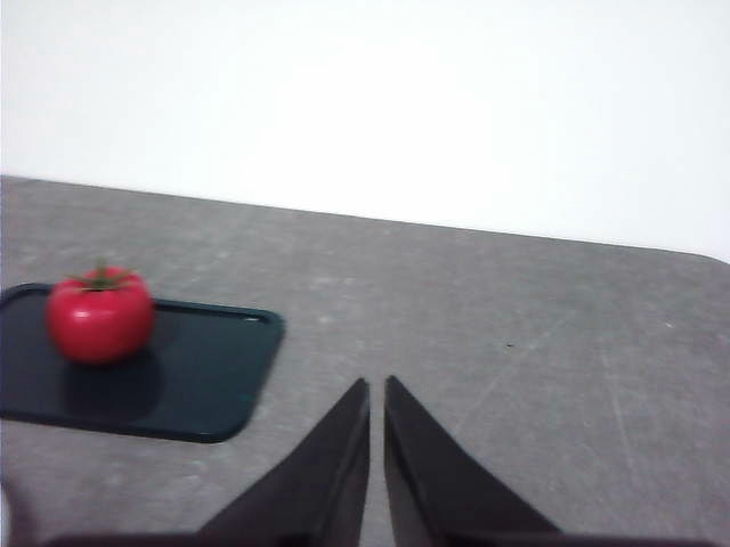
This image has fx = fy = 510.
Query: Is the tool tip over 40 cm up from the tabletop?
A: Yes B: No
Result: B
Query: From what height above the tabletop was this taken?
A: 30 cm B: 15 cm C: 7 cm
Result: A
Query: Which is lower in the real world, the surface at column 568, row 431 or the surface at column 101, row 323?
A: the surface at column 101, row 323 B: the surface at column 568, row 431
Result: B
